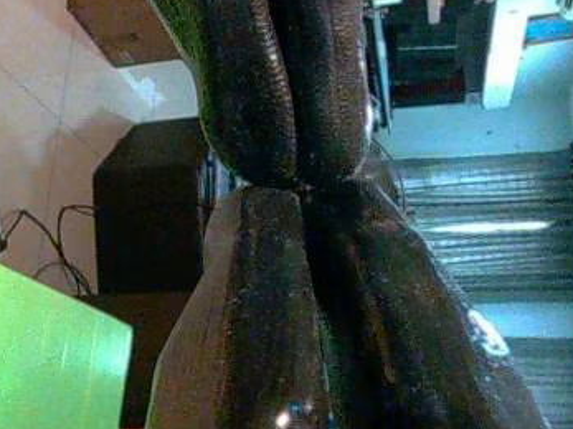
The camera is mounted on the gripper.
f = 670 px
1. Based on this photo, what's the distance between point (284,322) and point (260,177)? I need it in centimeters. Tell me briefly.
The direct distance between point (284,322) and point (260,177) works out to 2.8 centimeters.
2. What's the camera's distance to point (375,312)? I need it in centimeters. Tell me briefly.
Measured from the camera, point (375,312) is 6.7 centimeters away.
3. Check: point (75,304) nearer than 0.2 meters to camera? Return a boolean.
false
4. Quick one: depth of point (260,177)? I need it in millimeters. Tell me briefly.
The estimated depth of point (260,177) from the camera is 88 millimeters.
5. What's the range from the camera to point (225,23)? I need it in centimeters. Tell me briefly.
Along the camera's viewing axis, point (225,23) is 7.9 centimeters out.
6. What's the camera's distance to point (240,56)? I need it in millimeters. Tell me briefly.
Looking through the camera, point (240,56) is about 81 millimeters away.
